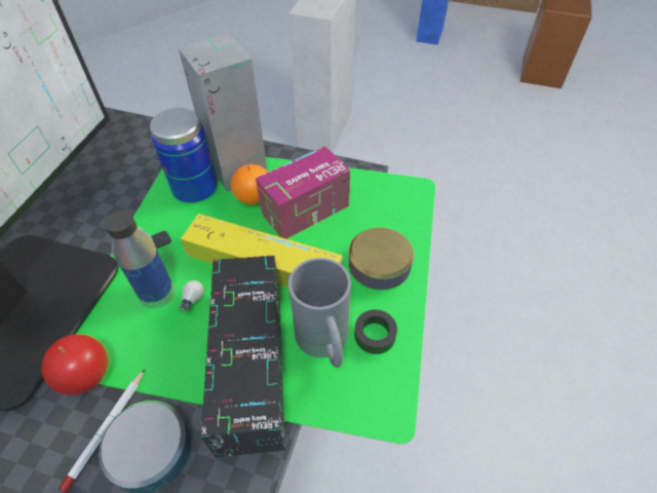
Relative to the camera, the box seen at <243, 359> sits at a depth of 0.492 meters.
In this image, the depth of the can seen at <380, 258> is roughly 0.617 meters.
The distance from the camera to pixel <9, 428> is 0.524 meters.
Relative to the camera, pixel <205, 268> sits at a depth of 0.652 meters.
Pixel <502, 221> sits 1.808 meters from the camera.
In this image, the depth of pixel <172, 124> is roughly 0.641 meters.
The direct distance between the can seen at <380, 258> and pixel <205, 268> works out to 0.236 meters.
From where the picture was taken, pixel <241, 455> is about 0.506 meters away.
